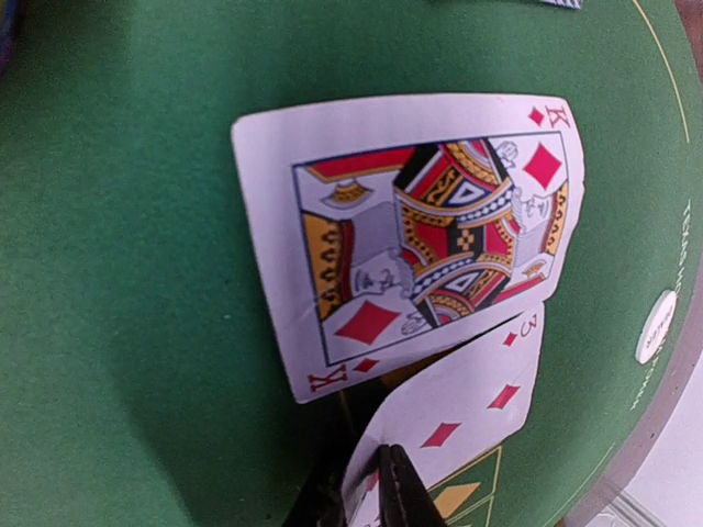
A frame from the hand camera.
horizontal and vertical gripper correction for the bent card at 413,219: 1.0 cm right / 6.5 cm up.
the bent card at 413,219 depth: 7.3 cm.
